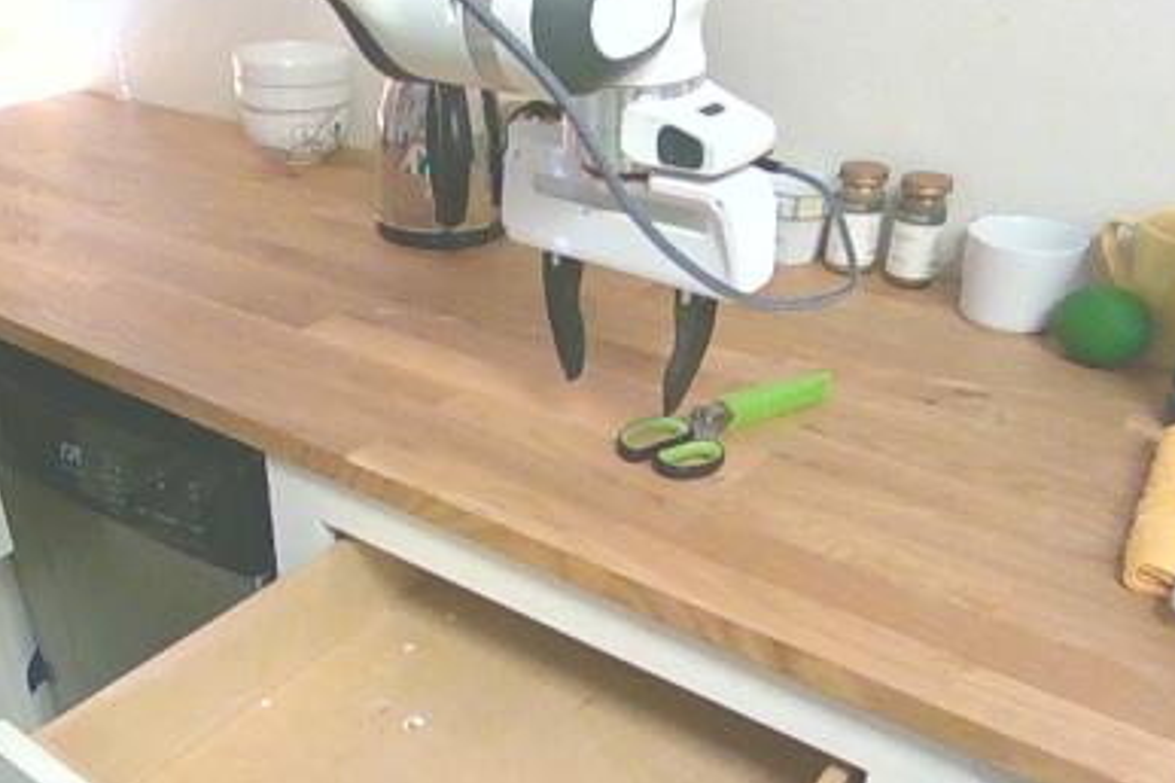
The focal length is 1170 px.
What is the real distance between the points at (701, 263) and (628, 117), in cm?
9.8
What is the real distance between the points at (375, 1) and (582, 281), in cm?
25.1
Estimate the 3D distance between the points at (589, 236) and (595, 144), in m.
0.078
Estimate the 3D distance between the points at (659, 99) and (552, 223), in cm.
12.8
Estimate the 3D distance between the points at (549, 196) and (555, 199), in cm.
0.5
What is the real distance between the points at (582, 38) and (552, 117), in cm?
17.5
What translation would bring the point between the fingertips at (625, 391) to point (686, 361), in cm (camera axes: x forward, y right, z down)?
-6.1, 3.0, -1.4
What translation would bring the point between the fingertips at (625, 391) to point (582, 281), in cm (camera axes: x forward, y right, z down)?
-1.3, -3.2, -7.5
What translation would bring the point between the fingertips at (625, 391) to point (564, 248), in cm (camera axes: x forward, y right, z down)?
-4.0, -4.8, -9.3
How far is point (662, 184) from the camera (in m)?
0.698
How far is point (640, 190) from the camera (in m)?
0.727
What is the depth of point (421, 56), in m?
0.653
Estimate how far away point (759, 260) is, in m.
0.700
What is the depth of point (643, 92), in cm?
67.7
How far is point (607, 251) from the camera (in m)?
0.764
